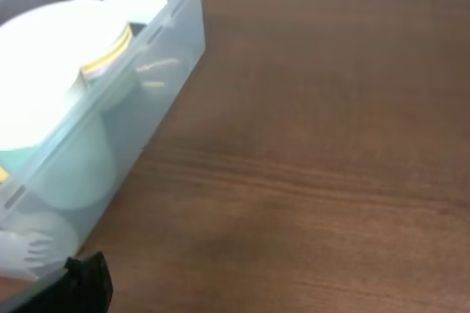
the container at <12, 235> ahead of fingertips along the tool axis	10.1 centimeters
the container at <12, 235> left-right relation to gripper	left
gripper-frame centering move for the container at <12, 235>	left: 16.4 centimeters and down: 7.4 centimeters
